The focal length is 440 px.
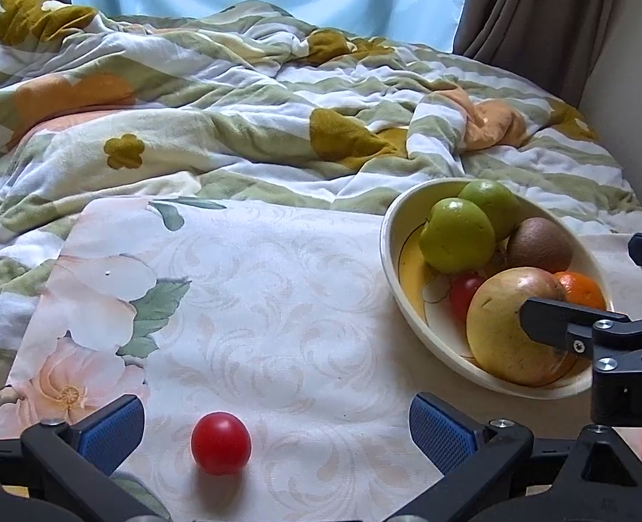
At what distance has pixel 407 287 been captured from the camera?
298 mm

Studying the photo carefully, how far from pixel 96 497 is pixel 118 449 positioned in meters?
0.053

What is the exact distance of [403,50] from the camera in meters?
1.034

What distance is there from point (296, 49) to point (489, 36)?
0.653m

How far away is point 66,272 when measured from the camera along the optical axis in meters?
0.271

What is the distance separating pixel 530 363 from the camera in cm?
22.4

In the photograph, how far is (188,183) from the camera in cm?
61.6

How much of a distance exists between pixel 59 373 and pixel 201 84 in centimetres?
67.5

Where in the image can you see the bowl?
(396, 264)

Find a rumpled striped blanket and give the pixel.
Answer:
[170, 121]

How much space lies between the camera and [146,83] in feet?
2.385

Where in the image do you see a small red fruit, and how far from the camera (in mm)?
[221, 443], 195 mm

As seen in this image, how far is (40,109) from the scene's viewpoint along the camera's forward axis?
646 mm

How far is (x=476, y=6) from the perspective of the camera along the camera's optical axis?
1.149 m

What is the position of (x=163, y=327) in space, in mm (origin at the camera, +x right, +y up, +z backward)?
(-96, -40, -258)

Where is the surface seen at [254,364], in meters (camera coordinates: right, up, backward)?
(-0.038, -0.060, -0.251)

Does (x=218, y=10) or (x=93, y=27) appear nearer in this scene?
(x=93, y=27)

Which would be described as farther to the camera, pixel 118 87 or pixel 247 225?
pixel 118 87

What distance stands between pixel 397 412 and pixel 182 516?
0.433 feet

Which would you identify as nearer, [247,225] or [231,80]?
[247,225]
